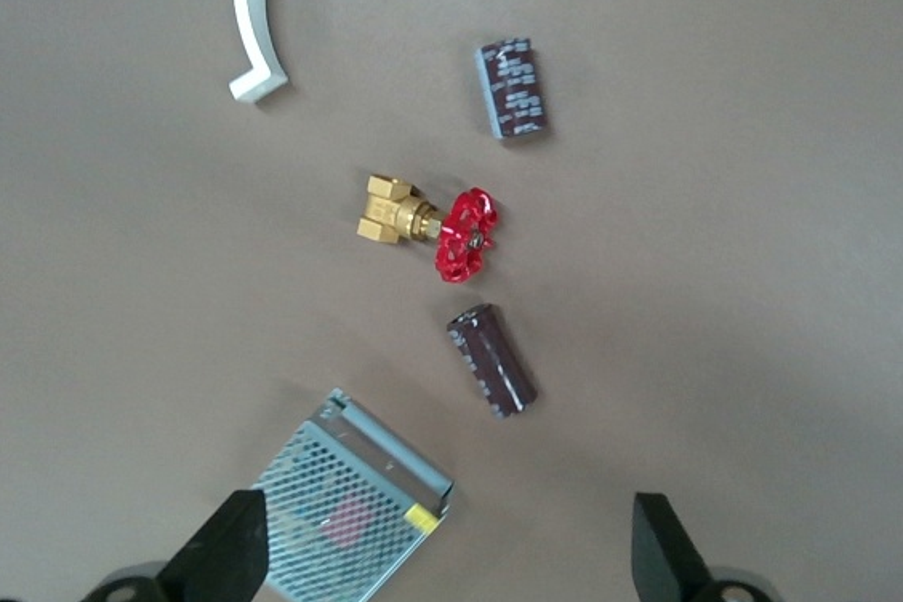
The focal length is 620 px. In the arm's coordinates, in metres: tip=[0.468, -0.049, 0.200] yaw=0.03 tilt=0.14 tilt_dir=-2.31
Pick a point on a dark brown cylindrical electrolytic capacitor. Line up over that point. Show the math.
Dark brown cylindrical electrolytic capacitor: at (477, 333)
Going straight down, the gripper lands at: (502, 339)
Error right in the picture ≈ -0.013 m
Error up in the picture ≈ 0.004 m
Picture right, in the arm's axes = (cos(yaw), sin(yaw)) = (cos(0.03), sin(0.03)) = (1.000, 0.030)
Picture up, in the arm's axes = (-sin(yaw), cos(yaw)) = (-0.030, 1.000)
Move = error right × picture right + error up × picture up = -0.013 × (1.000, 0.030) + 0.004 × (-0.030, 1.000) = (-0.013, 0.004) m
Target = tip + move = (0.468, -0.049) + (-0.013, 0.004) = (0.455, -0.045) m
Distance to move = √((-0.013)² + 0.004²) = 0.014 m
Lined up before moving (within 0.02 m)? 0.014 < 0.02, so yes
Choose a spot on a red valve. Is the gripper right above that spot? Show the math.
Red valve: at (463, 240)
Going straight down, the gripper lands at: (502, 339)
Error right in the picture ≈ -0.017 m
Error up in the picture ≈ 0.059 m
Picture right, in the arm's axes = (cos(yaw), sin(yaw)) = (cos(0.03), sin(0.03)) = (1.000, 0.030)
Picture up, in the arm's axes = (-sin(yaw), cos(yaw)) = (-0.030, 1.000)
Move = error right × picture right + error up × picture up = -0.017 × (1.000, 0.030) + 0.059 × (-0.030, 1.000) = (-0.019, 0.058) m
Target = tip + move = (0.468, -0.049) + (-0.019, 0.058) = (0.449, 0.009) m
Distance to move = √((-0.019)² + 0.058²) = 0.061 m
Lined up (within 0.02 m)? 0.061 ≥ 0.02, so no
